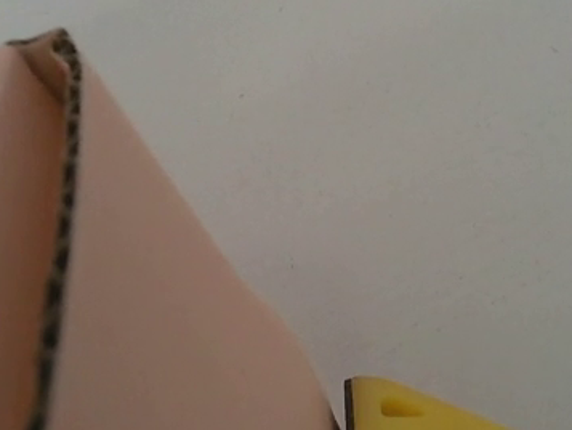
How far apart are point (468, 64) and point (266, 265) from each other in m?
0.062

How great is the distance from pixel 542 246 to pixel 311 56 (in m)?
0.066

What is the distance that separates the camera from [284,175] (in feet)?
0.452

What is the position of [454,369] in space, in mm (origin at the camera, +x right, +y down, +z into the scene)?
(32, 30, 120)

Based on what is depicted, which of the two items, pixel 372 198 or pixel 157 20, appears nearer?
pixel 372 198

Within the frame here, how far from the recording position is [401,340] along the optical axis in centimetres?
12.3

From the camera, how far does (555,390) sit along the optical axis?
0.115 m

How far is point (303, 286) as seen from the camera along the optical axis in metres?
0.130

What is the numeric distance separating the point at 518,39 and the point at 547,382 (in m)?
0.072

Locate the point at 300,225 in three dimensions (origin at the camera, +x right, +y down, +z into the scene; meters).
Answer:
(0.003, 0.002, 0.134)

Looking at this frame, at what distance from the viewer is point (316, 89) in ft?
0.463

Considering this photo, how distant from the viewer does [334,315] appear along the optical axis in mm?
128

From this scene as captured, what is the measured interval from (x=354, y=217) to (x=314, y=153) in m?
0.017

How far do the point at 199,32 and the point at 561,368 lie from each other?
10.9 centimetres

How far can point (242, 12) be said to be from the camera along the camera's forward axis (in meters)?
0.151

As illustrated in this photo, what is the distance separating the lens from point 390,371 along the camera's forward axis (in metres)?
0.122

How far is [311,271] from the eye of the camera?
131 millimetres

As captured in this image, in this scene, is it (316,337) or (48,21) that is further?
(48,21)

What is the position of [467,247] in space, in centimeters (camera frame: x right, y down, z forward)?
(3.7, 0.7, 12.5)

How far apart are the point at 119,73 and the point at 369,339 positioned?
8.7 centimetres
